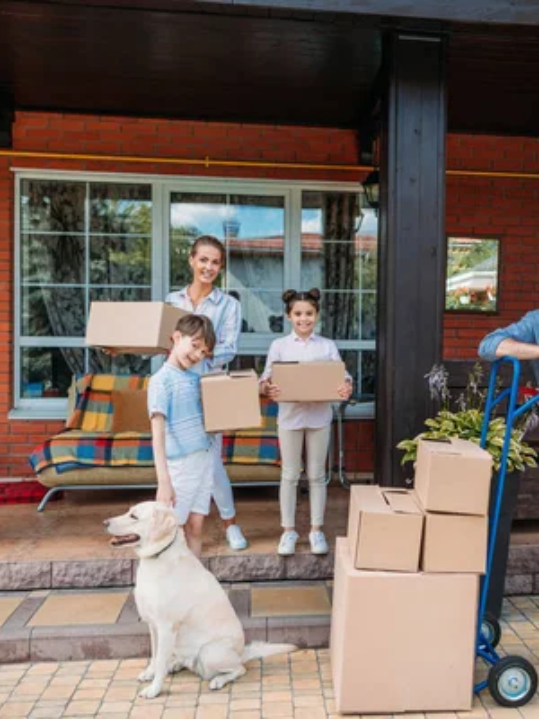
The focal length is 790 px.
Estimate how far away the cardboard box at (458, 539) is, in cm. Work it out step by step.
Edges: (422, 542), (487, 542)
Physical size ≈ 26.6 cm
Apparent size = 487 - 422 = 65 px
Depth = focal length * physical size / apparent size = 790 * 26.6 / 65 = 323.3 cm
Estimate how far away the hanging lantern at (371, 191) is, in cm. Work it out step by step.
Edges: (376, 170), (377, 212)
Physical size ≈ 35.2 cm
Apparent size = sqrt((377 - 376)^2 + (212 - 170)^2) = 42 px
Depth = focal length * physical size / apparent size = 790 * 35.2 / 42 = 662.1 cm
